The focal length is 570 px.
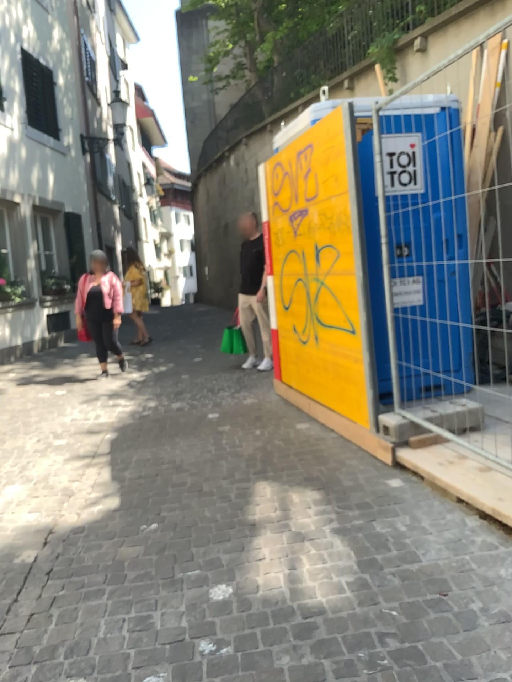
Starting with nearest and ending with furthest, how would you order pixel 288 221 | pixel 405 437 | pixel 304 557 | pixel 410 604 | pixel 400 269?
1. pixel 410 604
2. pixel 304 557
3. pixel 405 437
4. pixel 400 269
5. pixel 288 221

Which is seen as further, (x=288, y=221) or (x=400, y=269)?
(x=288, y=221)

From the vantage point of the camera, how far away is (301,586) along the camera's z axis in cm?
226

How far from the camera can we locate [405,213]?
4.27 meters

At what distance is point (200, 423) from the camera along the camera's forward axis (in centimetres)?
465

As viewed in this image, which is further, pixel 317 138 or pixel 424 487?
pixel 317 138

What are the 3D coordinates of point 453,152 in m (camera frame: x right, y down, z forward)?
(1.47, -1.41, 4.28)

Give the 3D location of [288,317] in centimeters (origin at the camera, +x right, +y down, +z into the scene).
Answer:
(27, -19, 491)

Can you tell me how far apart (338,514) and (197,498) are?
83cm

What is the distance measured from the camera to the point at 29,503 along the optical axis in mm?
3359

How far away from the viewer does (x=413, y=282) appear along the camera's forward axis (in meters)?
4.35

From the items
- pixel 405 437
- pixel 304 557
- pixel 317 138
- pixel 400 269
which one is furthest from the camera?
pixel 400 269

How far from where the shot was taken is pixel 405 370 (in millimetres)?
4430

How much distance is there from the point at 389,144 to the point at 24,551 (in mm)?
3564

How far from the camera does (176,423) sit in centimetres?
473

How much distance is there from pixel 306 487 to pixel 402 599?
45.2 inches

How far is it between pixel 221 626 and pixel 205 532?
2.44ft

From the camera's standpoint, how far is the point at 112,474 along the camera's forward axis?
3729 mm

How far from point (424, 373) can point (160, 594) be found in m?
2.84

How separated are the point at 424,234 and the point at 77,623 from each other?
3450mm

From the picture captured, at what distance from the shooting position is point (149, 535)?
281 cm

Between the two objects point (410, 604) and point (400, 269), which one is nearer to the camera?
point (410, 604)

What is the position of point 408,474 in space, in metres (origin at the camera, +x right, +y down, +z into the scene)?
(0.86, 0.77, 3.23)
